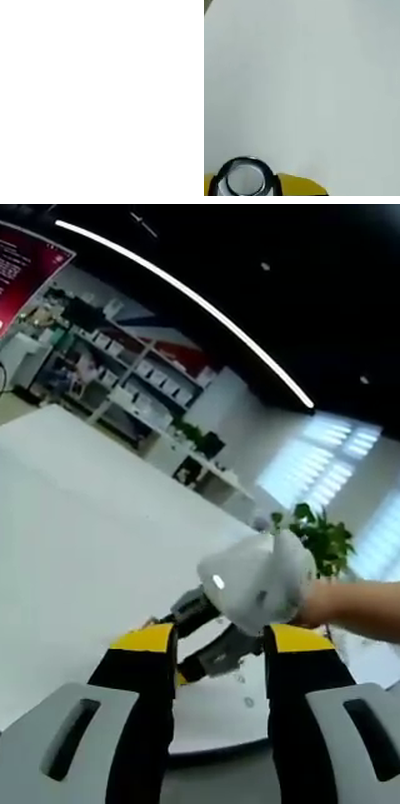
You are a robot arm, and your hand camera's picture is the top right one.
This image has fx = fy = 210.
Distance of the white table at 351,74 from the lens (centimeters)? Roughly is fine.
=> 23 centimeters
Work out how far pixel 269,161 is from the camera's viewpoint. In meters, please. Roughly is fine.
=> 0.18 meters
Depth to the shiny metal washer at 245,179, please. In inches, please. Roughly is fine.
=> 6 inches
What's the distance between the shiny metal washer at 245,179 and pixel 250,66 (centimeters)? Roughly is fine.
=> 10 centimeters
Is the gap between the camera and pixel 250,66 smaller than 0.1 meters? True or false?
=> False
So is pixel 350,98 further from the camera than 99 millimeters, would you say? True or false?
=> True
